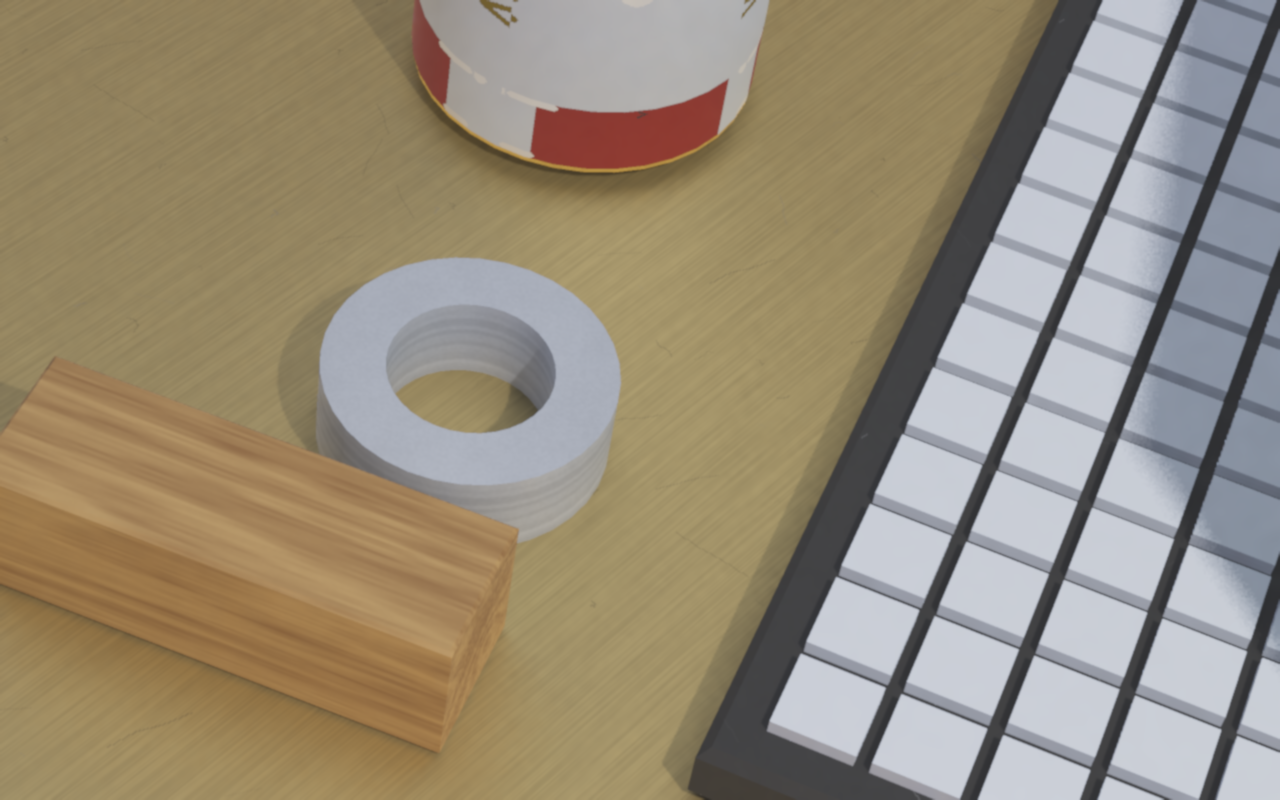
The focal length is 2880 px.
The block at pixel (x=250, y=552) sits 492 mm from the camera.
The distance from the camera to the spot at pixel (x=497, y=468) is 525 mm.
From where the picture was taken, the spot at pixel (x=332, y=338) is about 540 mm away.
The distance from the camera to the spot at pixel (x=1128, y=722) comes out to 508 mm.
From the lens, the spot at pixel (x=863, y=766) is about 498 mm away.
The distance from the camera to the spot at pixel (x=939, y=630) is 516 mm.
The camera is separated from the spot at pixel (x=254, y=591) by 490 mm.
